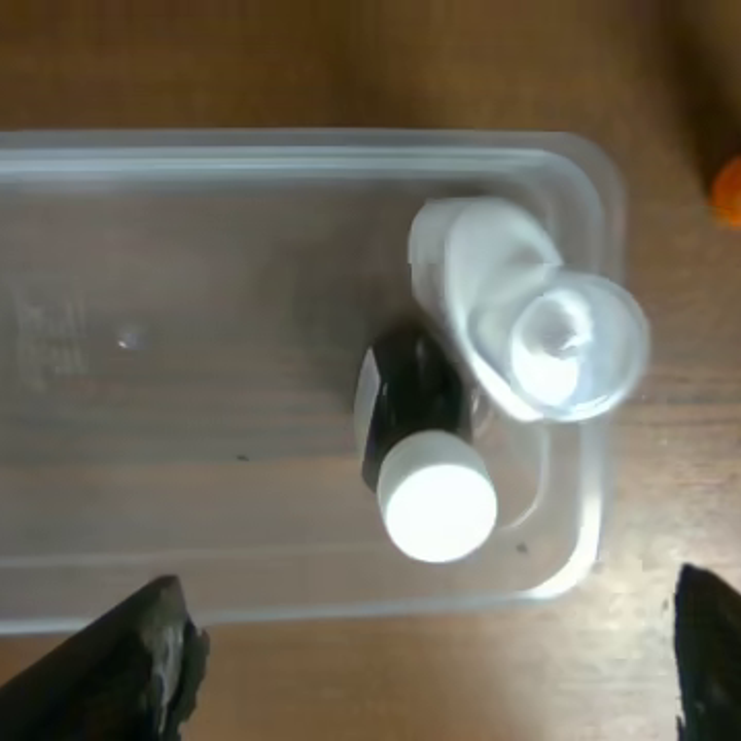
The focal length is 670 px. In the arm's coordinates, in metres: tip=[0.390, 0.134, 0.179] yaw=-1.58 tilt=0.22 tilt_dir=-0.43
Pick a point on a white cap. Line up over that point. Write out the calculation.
White cap: pixel (437, 486)
Going straight down, the gripper lands at: (370, 367)
Gap right in the picture ≈ 0.015 m
Gap up in the picture ≈ -0.016 m
Picture right, in the arm's axes = (cos(yaw), sin(yaw)) = (cos(-1.58), sin(-1.58)) = (-0.009, -1.000)
Picture up, in the arm's axes = (-sin(yaw), cos(yaw)) = (1.000, -0.009)
Move = gap right × picture right + gap up × picture up = 0.015 × (-0.009, -1.000) + (-0.016) × (1.000, -0.009) = (-0.016, -0.015) m
Target = tip + move = (0.390, 0.134) + (-0.016, -0.015) = (0.374, 0.119) m
Distance to move = √((-0.016)² + (-0.015)²) = 0.022 m
Lined up before the move (within 0.02 m)? 0.022 ≥ 0.02, so no
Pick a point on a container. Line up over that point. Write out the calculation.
Container: pixel (71, 318)
Going straight down, the gripper lands at: (370, 367)
Gap right in the picture ≈ -0.118 m
Gap up in the picture ≈ 0.014 m
Picture right, in the arm's axes = (cos(yaw), sin(yaw)) = (cos(-1.58), sin(-1.58)) = (-0.009, -1.000)
Picture up, in the arm's axes = (-sin(yaw), cos(yaw)) = (1.000, -0.009)
Move = gap right × picture right + gap up × picture up = -0.118 × (-0.009, -1.000) + 0.014 × (1.000, -0.009) = (0.015, 0.118) m
Target = tip + move = (0.390, 0.134) + (0.015, 0.118) = (0.405, 0.252) m
Distance to move = √(0.015² + 0.118²) = 0.119 m
Lined up before the move (within 0.02 m)? 0.119 ≥ 0.02, so no
